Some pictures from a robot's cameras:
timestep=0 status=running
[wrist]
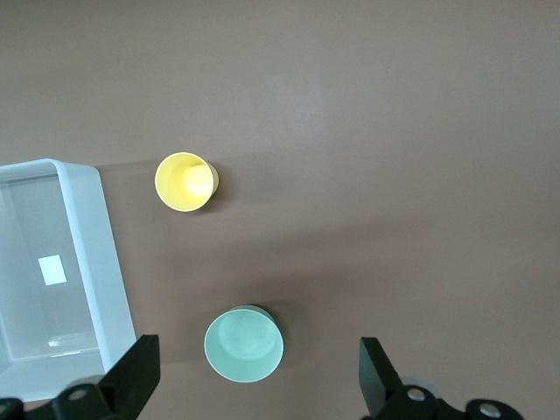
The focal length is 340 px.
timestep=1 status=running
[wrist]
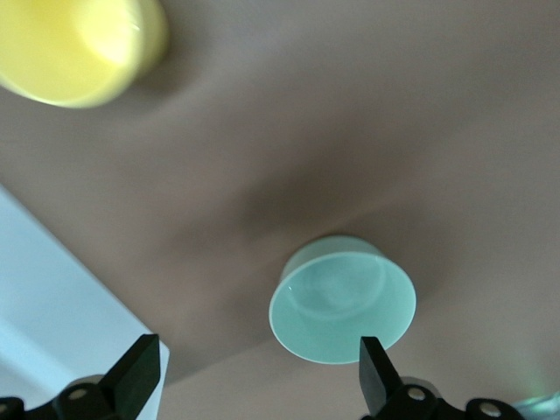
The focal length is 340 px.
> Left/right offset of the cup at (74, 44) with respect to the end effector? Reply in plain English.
About 118 mm to the left, I think.
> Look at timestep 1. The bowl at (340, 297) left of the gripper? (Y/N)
N.
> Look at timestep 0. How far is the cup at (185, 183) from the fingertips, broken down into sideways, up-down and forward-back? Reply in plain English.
About 139 mm to the left, 77 mm up and 365 mm forward.
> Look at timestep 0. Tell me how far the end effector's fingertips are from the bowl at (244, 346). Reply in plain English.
roughly 434 mm
